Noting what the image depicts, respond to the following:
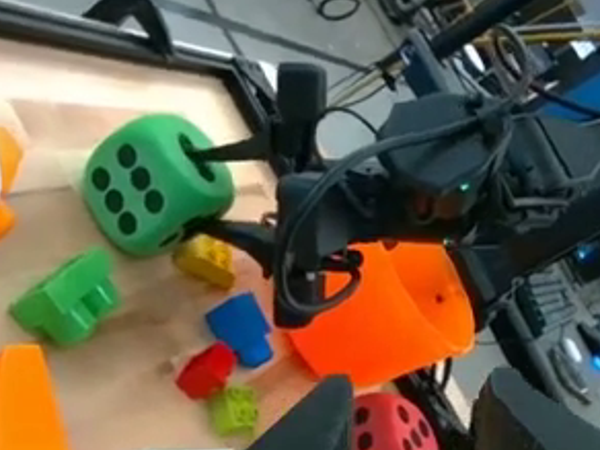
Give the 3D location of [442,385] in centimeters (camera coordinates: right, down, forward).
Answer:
(17.6, 19.7, 79.6)

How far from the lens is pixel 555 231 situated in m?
0.653

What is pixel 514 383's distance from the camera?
0.097 meters

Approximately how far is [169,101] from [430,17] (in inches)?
215.73

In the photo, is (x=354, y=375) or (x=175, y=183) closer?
(x=175, y=183)

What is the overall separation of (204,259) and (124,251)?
7.2 centimetres

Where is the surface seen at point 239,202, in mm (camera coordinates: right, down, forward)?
(-60, -22, 692)

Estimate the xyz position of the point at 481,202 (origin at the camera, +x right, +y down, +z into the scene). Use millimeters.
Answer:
(119, -14, 429)

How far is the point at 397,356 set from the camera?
0.580m

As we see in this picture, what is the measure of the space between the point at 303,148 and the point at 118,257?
0.520 feet

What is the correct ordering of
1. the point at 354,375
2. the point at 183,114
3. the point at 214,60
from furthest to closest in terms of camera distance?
1. the point at 214,60
2. the point at 183,114
3. the point at 354,375

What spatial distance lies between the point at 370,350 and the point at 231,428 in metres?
0.157

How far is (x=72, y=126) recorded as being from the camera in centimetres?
54.3

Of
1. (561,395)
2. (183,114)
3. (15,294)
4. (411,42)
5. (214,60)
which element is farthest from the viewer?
(411,42)

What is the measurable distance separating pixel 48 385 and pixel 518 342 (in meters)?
0.951

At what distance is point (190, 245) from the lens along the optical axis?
553mm

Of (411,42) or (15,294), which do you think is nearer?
(15,294)

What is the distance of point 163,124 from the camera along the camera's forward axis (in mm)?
496

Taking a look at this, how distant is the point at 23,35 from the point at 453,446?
59.4 centimetres

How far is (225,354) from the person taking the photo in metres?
0.486

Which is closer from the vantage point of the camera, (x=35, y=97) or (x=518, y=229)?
(x=518, y=229)

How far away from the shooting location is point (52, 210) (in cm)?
47.3

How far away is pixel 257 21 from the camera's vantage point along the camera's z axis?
399.0 centimetres
